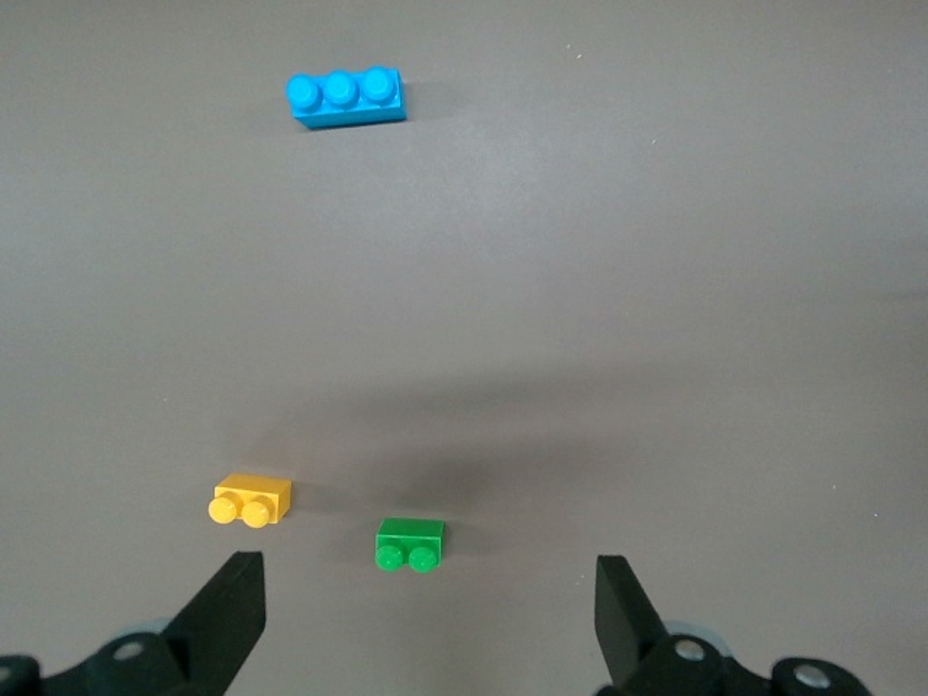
**Question:** Would you mind estimating how wide the blue three-stud brick at (x=340, y=97) is (cm)? Answer in JSON.
**Answer:** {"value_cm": 4.7}

**Question:** Would you mind estimating how wide the yellow block at (x=253, y=499) is (cm)? Answer in JSON.
**Answer:** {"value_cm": 7.0}

**Question:** Would you mind estimating how wide the green two-stud brick at (x=411, y=543) is (cm)? Answer in JSON.
**Answer:** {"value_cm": 6.3}

